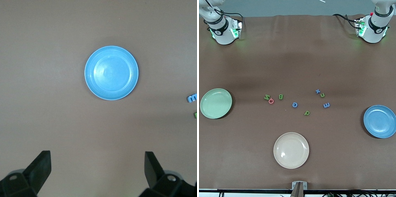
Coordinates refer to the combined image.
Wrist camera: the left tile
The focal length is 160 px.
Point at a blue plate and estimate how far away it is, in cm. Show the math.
Location: (111, 72)
Edges: (111, 45), (111, 100)
Apparent span = 100 − 45 = 55 px
Real span ≈ 20.1 cm
Distance from the camera = focal length × real span ÷ apparent span = 160 × 20.1 ÷ 55 = 58.5 cm
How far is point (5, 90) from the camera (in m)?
0.643
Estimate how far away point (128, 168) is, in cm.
65.9
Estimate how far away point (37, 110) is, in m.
0.647
